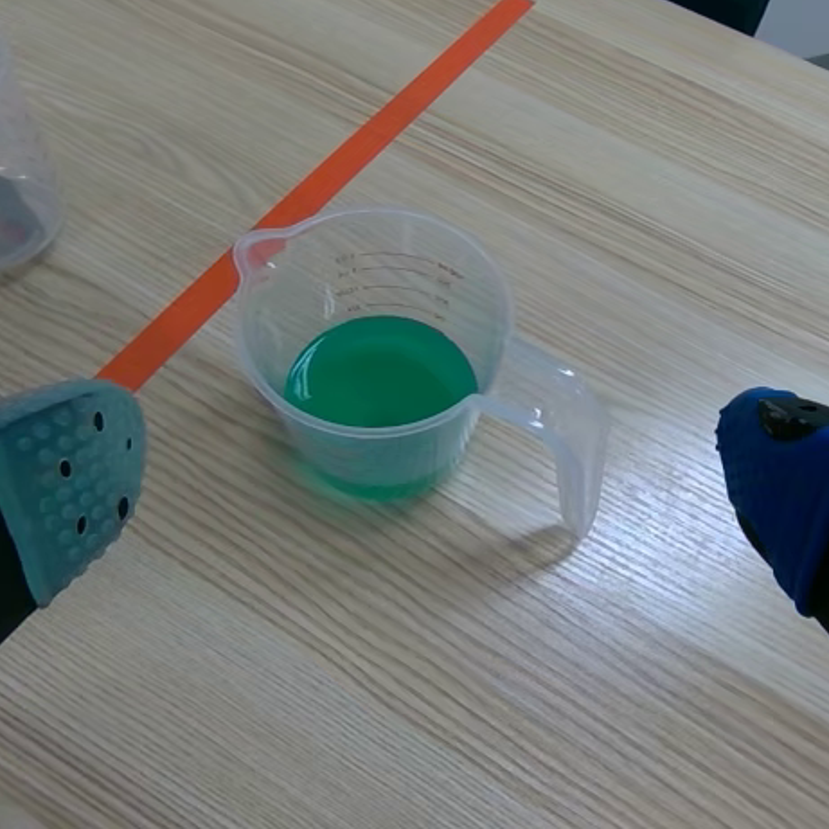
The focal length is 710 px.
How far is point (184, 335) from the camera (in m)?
0.321
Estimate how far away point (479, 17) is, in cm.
46.1
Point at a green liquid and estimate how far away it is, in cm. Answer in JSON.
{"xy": [374, 371], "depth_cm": 29.8}
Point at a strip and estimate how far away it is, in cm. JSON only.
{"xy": [168, 333], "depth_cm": 32.0}
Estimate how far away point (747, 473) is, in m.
0.106
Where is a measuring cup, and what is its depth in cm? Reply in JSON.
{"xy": [338, 267], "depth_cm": 26.8}
